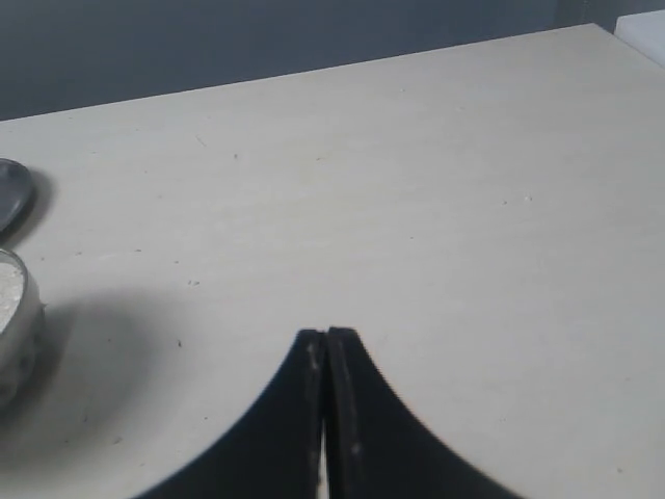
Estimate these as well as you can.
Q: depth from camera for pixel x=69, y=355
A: 33.7 cm
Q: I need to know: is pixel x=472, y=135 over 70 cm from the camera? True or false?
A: False
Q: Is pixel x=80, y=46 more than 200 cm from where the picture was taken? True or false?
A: False
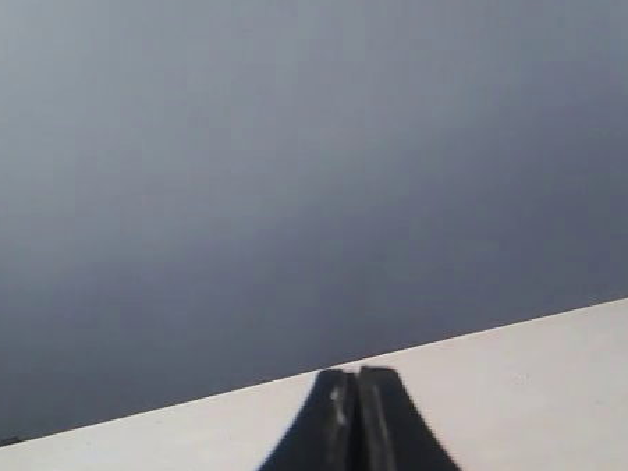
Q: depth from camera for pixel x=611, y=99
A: 88.4 cm
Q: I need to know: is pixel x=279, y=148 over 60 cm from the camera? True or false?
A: True
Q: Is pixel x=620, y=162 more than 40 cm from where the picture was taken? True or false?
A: True
